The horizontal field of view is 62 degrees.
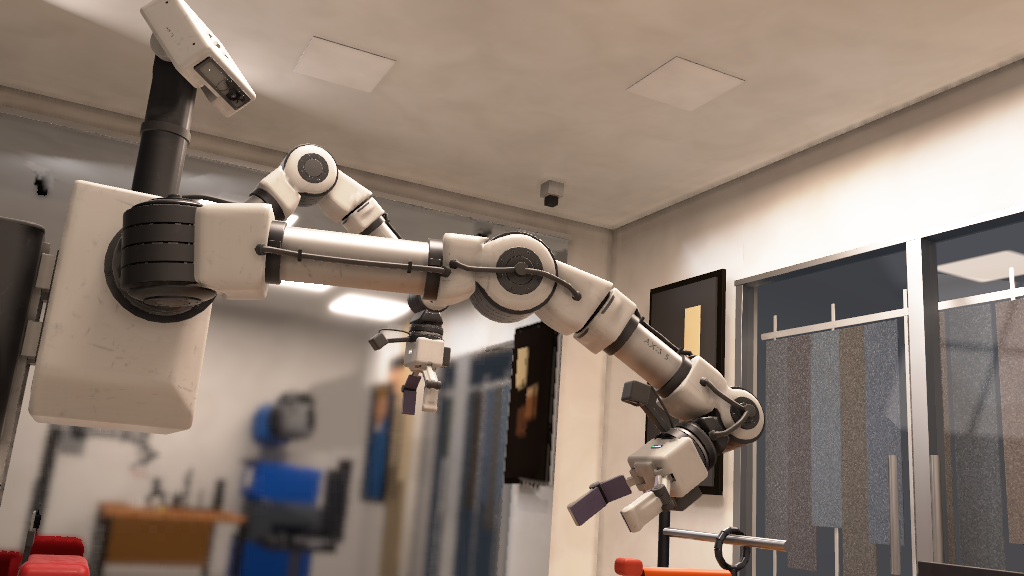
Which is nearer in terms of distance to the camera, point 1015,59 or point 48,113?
point 1015,59

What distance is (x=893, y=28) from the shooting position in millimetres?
3148

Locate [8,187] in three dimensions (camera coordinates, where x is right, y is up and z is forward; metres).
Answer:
(-2.409, 0.481, 4.109)

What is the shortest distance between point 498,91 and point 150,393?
3.08 metres

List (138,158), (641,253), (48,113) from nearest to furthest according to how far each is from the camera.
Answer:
(138,158) → (48,113) → (641,253)

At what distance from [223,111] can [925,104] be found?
10.746 feet

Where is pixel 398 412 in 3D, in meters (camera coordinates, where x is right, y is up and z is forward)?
(-0.634, -0.696, 4.800)

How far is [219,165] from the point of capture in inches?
180.53

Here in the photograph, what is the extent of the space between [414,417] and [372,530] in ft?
2.12

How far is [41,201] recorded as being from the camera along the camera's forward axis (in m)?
4.16

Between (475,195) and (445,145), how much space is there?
768mm

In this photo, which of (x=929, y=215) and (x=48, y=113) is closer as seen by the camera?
(x=929, y=215)

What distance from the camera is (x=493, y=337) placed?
5.15 m

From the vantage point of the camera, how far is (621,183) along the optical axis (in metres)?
4.89

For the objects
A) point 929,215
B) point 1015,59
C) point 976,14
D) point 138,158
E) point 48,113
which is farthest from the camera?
point 48,113

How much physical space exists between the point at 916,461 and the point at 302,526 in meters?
2.94

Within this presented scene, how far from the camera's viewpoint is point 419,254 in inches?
37.99

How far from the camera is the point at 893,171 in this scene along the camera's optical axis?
12.262ft

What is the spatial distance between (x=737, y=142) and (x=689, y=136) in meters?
0.24

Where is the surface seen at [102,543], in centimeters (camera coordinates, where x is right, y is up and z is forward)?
(-192.1, -119.8, 402.8)

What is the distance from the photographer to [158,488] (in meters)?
4.18

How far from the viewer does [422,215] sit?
508.0cm

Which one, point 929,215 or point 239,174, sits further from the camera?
point 239,174
